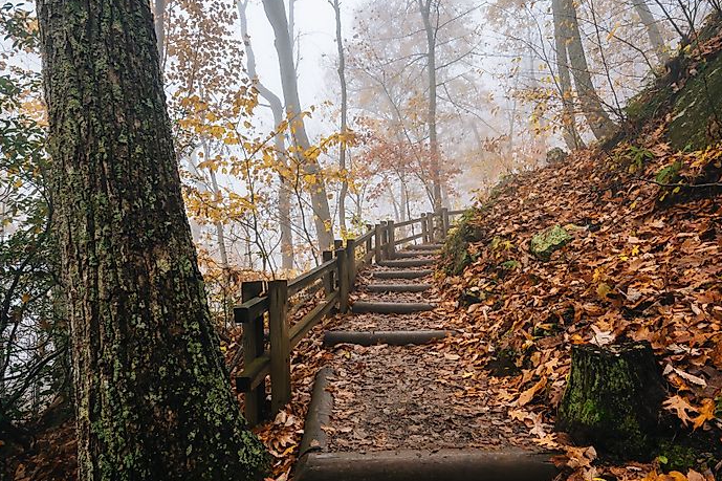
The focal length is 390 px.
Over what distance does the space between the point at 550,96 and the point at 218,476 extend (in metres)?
8.08

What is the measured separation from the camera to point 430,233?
44.3 feet

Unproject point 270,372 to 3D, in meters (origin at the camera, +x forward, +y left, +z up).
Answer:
(3.56, 0.82, -1.21)

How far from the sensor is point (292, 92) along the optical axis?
46.1 feet

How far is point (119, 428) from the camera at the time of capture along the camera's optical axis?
234 centimetres

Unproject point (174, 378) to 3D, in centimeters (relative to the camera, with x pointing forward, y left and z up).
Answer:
(247, 116, -87)

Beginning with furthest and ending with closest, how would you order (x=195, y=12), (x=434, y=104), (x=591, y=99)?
(x=434, y=104) > (x=195, y=12) > (x=591, y=99)

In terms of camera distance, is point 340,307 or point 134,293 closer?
point 134,293

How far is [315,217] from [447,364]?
8547mm

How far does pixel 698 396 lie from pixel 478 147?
26.2 meters

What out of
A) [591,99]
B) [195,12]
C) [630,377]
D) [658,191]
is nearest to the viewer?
[630,377]

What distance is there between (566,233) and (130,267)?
488 centimetres

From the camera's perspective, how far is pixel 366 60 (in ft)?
76.6

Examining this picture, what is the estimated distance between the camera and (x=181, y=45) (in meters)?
10.0

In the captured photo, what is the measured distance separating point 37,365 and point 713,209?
7.59 m

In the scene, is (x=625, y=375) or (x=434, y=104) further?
(x=434, y=104)

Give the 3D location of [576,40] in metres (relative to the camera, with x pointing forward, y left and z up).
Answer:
(8.26, -4.71, 4.34)

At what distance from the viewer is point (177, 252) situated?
102 inches

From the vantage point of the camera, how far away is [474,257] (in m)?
6.45

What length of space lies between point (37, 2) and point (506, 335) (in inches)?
184

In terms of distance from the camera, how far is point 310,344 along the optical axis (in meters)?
4.99

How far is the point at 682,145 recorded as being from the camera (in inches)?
186

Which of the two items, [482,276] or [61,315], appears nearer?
[61,315]
